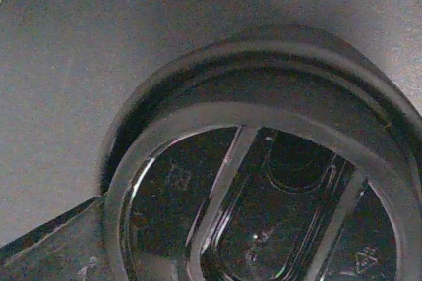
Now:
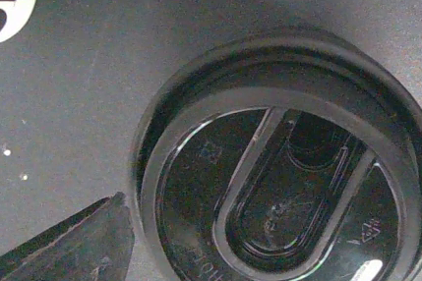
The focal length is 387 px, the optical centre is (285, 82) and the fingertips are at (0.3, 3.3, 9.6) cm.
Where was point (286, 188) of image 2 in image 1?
[267, 213]
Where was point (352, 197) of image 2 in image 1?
[343, 223]
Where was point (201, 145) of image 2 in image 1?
[166, 170]
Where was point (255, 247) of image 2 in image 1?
[236, 280]
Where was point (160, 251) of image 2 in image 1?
out of view
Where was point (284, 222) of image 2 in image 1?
[268, 252]
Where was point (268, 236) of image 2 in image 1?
[249, 268]
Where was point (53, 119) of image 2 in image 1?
[26, 125]
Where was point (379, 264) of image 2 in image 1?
out of view
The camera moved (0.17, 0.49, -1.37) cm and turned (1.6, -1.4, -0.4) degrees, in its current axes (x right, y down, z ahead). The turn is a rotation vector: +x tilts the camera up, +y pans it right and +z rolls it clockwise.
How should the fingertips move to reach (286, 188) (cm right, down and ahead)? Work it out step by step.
In image 1: (267, 213)
Lens distortion: small
With the camera's turn undone = (267, 213) rotated by (-1.6, 1.4, 0.4) degrees = (275, 225)
Shift in y = 225 - 188 = 37 px
Pixels from centre = 225 - 82 = 143 px
Depth = (focal length * move down - pixels from centre * move ahead) / shift = (387 * 0.49 - 143 * (-1.37)) / 37 = (189.63 - (-195.91)) / 37 = 385.54 / 37 = 10.4 cm
Right of the camera = (x - centre x) * depth / focal length = (286 - 285) * 10.4 / 387 = 0.0 cm
Down from the camera = (y - centre y) * depth / focal length = (188 - 82) * 10.4 / 387 = 2.8 cm
Offset = (right, down, depth) - fingertips = (0.0, 2.8, 10.4) - (0.3, 3.3, 9.6) = (-0.3, -0.5, 0.8) cm
Between the fingers? maybe
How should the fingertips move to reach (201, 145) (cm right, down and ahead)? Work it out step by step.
In image 1: (166, 170)
Lens distortion: small
With the camera's turn undone = (166, 170) rotated by (-1.6, 1.4, 0.4) degrees = (175, 180)
Shift in y = 180 - 145 = 35 px
Pixels from centre = 180 - 82 = 98 px
Depth = (focal length * move down - pixels from centre * move ahead) / shift = (387 * 0.49 - 98 * (-1.37)) / 35 = (189.63 - (-134.26)) / 35 = 323.89 / 35 = 9.3 cm
Right of the camera = (x - centre x) * depth / focal length = (201 - 285) * 9.3 / 387 = -2.0 cm
Down from the camera = (y - centre y) * depth / focal length = (145 - 82) * 9.3 / 387 = 1.5 cm
Offset = (right, down, depth) - fingertips = (-2.0, 1.5, 9.3) - (0.3, 3.3, 9.6) = (-2.3, -1.8, -0.3) cm
Between the fingers? maybe
